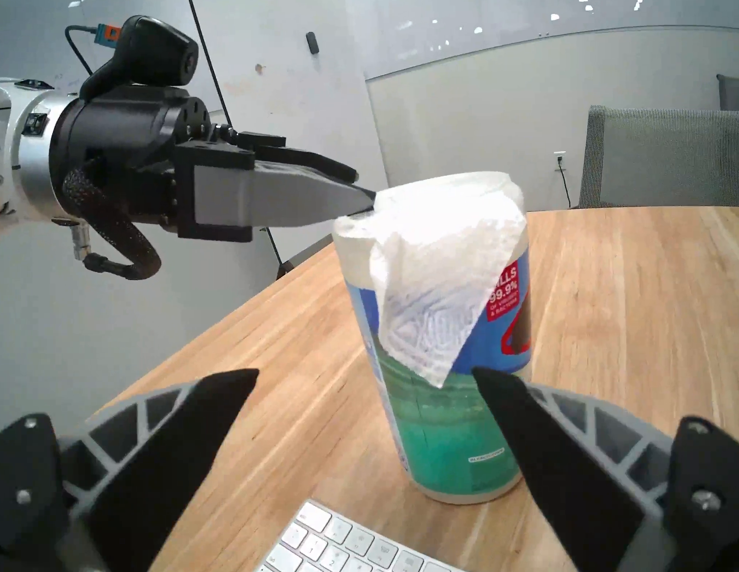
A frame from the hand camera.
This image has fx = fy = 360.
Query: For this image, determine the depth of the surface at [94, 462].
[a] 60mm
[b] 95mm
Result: a
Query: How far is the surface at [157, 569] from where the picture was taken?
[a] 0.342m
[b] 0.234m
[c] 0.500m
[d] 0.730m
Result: b
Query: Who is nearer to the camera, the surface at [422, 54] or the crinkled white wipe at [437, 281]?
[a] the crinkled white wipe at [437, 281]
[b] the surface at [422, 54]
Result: a
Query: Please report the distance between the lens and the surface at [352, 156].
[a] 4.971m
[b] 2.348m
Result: b
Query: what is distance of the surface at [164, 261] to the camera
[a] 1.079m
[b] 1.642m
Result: b
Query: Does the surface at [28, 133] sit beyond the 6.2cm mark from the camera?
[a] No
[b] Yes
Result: b
